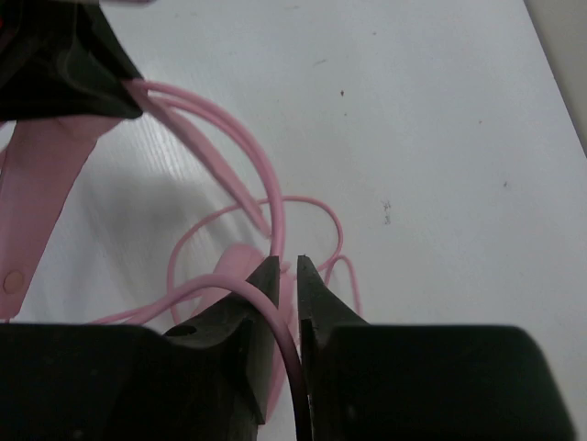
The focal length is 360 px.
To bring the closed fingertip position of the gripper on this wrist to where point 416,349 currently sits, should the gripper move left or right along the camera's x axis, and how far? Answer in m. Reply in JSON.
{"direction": "right", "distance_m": 0.016}

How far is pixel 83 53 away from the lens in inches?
5.81

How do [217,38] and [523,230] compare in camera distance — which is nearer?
[217,38]

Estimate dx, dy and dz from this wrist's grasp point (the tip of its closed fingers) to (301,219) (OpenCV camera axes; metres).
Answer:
(0.005, -0.018, 0.209)

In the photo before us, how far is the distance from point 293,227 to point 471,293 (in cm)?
22.0

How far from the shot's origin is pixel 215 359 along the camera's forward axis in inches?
2.51

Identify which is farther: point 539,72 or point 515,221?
point 539,72

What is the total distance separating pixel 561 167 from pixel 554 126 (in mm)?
55

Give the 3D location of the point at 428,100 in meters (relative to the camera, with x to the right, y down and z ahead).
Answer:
(0.147, -0.136, 0.416)

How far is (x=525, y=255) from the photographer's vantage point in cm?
43.1

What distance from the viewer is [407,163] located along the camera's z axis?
1.309ft

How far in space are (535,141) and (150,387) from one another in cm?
53.1

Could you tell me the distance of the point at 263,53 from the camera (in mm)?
366

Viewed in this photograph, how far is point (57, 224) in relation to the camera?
0.982 ft

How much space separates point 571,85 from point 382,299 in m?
0.38

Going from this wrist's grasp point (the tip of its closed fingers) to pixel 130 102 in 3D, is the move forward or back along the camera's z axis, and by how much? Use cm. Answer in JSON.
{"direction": "forward", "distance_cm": 3.9}

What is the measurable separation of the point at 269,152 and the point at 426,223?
0.19 metres

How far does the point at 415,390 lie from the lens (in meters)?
0.03

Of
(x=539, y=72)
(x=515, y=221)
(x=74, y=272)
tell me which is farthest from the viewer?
(x=539, y=72)

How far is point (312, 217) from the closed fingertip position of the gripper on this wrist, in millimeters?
214

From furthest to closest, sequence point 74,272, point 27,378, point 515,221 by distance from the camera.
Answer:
point 515,221
point 74,272
point 27,378

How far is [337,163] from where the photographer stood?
37.5cm

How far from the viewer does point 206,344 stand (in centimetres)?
6.2

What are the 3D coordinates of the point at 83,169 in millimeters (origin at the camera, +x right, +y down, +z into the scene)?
(-189, -42, 309)

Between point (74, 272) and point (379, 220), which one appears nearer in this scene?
point (74, 272)

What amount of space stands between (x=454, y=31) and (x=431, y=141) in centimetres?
14.7

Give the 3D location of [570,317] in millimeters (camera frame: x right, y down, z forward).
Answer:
(332, 123, 440)
